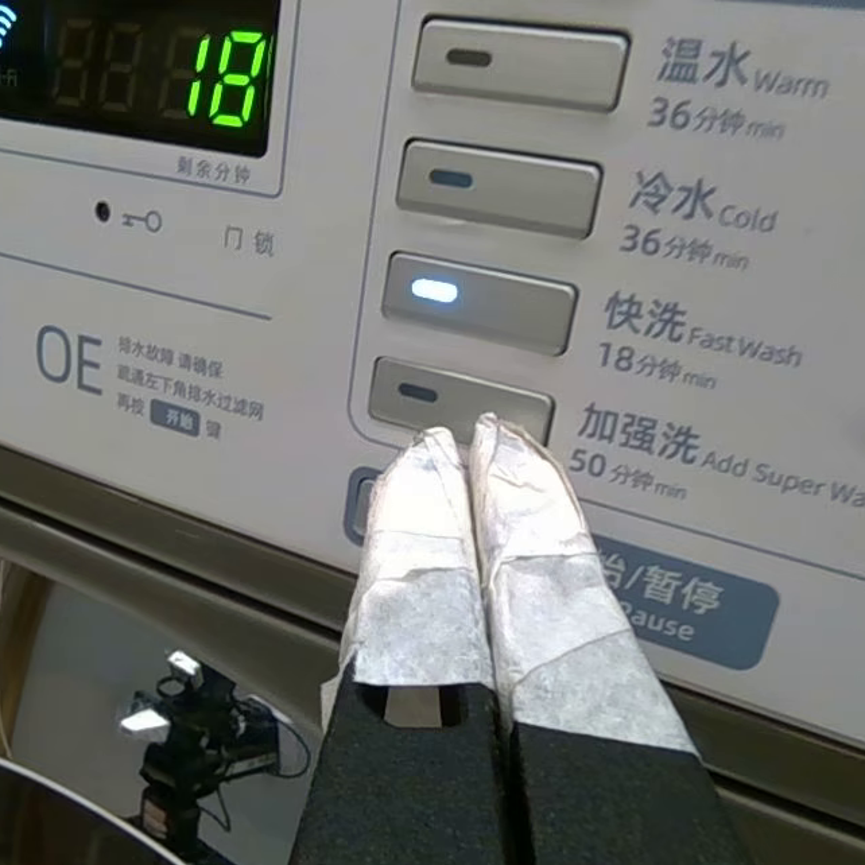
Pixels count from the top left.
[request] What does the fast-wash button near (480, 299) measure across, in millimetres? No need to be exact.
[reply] About 11 mm
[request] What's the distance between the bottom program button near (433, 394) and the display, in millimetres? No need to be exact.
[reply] About 67 mm
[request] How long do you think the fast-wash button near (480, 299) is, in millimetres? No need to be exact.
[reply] About 33 mm
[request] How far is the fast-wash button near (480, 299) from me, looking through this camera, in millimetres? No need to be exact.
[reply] About 146 mm
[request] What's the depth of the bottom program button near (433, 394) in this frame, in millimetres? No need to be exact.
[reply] About 154 mm
